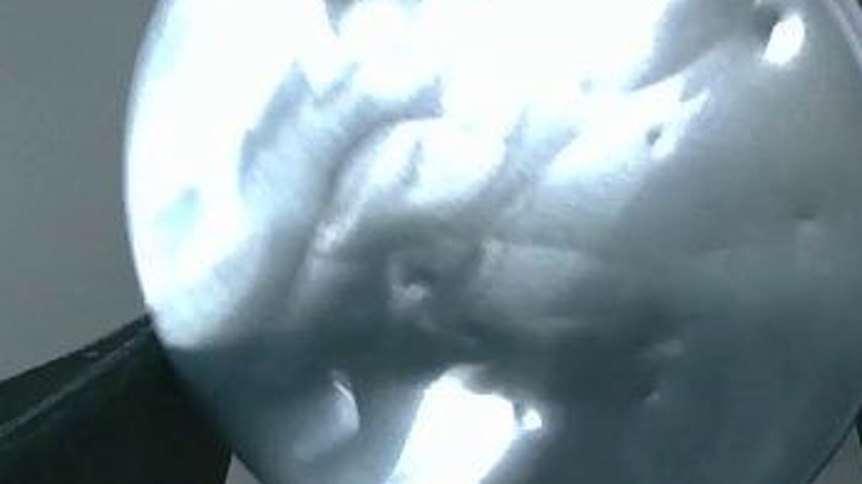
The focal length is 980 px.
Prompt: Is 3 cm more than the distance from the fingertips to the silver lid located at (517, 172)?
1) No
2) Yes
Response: 1

